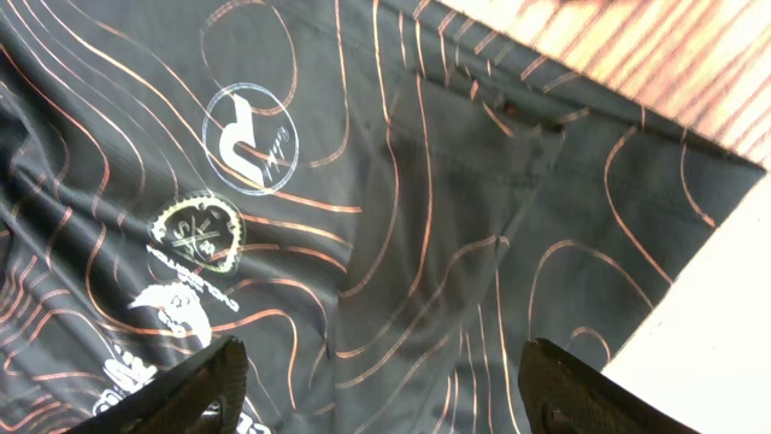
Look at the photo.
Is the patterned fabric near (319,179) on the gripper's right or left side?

Going by the photo, left.

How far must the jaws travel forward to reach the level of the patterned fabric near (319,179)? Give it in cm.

7.9 cm from the fingertips.

